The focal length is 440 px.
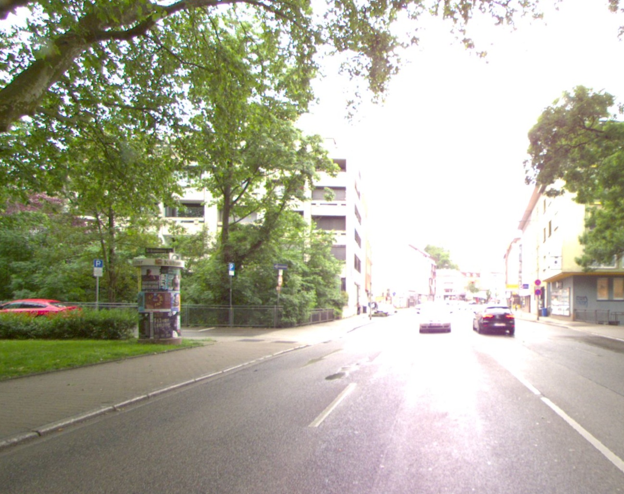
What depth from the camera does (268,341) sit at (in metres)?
19.4

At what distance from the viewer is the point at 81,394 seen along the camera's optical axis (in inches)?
353

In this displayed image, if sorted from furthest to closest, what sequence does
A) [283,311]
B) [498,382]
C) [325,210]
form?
[325,210], [283,311], [498,382]

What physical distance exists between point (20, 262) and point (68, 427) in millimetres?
29261

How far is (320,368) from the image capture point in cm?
1134

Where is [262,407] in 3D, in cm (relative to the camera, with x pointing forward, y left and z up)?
(747, 75, -266)

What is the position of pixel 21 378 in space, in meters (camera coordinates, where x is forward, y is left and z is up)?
(10.02, 5.37, -2.63)

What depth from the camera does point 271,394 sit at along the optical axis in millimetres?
8463

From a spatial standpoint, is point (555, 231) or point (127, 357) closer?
point (127, 357)

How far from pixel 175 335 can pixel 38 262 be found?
60.1 ft

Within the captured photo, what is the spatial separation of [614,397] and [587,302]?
1131 inches

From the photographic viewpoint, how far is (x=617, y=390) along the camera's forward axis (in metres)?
6.66

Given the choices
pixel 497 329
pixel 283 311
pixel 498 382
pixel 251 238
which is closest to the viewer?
pixel 498 382

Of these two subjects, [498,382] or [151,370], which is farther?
[151,370]

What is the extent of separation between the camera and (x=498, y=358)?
442 inches

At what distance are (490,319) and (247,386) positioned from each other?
12.5 meters

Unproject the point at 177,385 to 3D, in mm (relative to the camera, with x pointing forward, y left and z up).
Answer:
(9559, 2561, -2837)

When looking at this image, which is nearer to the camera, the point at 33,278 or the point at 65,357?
the point at 65,357

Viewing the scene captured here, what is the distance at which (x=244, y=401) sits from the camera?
797cm

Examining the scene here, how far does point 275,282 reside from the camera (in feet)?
90.2

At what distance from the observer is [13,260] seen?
30.5m

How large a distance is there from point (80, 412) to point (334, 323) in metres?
23.7

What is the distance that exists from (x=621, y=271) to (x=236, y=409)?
105 feet
